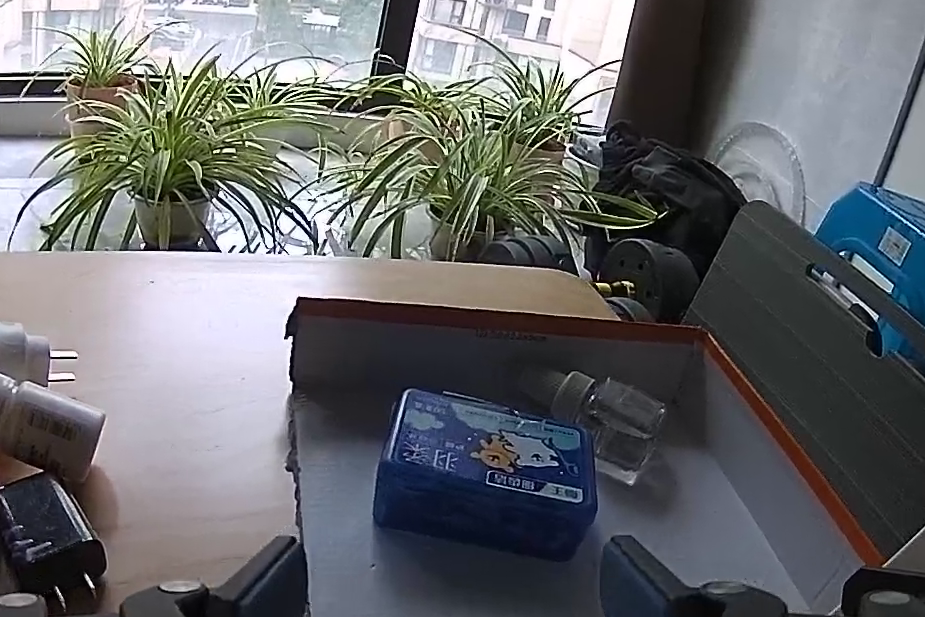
Comparing the blue packet and the black charger, the physically smaller object is the black charger.
If the blue packet were picked up and set down at the shallow orange-rimmed cardboard box at pixel (760, 418), it would have traveled across the image to the right.
If the white pill bottle were picked up and set down at the blue packet, it would have traveled across the image to the right.
Toward the black charger, the shallow orange-rimmed cardboard box at pixel (760, 418) must move in the image in this vertical direction: down.
If the black charger were picked up and set down at the blue packet, it would have traveled across the image to the right.
Considering only the image's vertical axis, the way the black charger lies from the white pill bottle is down.
